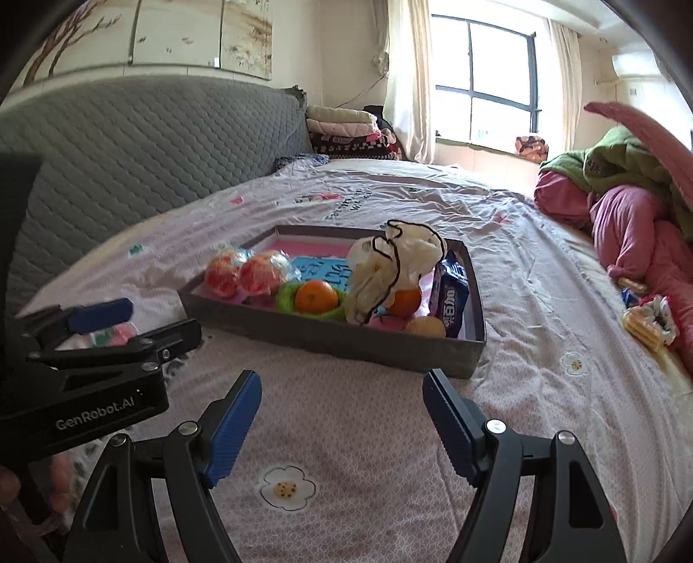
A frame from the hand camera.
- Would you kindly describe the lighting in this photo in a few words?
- Daylight, with overexposed bright areas.
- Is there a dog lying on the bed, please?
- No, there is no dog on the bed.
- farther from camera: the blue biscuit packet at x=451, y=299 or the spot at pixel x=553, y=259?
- the spot at pixel x=553, y=259
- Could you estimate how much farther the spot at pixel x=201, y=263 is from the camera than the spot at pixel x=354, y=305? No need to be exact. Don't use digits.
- eighteen centimetres
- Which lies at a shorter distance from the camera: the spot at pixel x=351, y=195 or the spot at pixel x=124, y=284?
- the spot at pixel x=124, y=284
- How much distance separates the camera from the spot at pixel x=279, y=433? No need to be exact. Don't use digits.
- fifteen centimetres
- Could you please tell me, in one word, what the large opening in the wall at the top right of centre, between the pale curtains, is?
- Window
